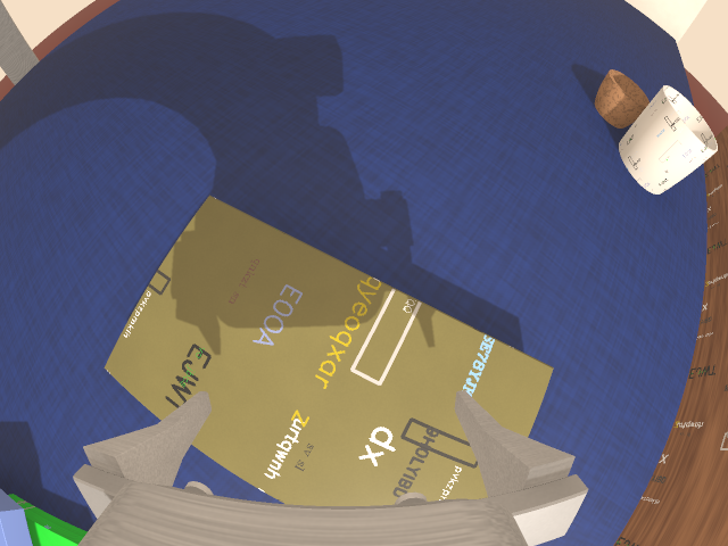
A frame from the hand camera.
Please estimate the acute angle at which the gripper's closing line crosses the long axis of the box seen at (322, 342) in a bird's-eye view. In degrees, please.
29
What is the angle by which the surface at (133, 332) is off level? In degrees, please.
0
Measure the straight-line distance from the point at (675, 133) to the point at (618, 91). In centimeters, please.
7
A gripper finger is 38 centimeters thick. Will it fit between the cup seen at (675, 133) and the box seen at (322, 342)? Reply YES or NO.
NO
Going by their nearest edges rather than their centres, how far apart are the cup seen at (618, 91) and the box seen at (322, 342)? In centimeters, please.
24
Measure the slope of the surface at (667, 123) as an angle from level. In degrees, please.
89
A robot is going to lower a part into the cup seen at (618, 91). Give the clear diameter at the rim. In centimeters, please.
4
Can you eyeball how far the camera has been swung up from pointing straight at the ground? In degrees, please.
20
